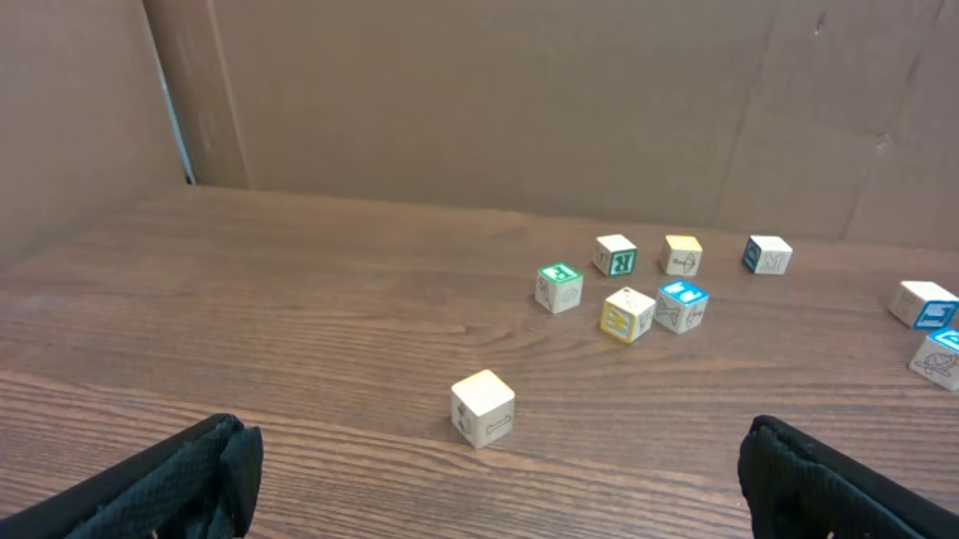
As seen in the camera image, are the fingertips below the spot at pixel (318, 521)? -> No.
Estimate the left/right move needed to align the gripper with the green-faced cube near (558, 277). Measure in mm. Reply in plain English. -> To line the gripper up with the green-faced cube near (558, 277), it needs to move 66 millimetres to the right.
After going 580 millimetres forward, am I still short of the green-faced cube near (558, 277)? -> No.
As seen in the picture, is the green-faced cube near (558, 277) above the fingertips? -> Yes.
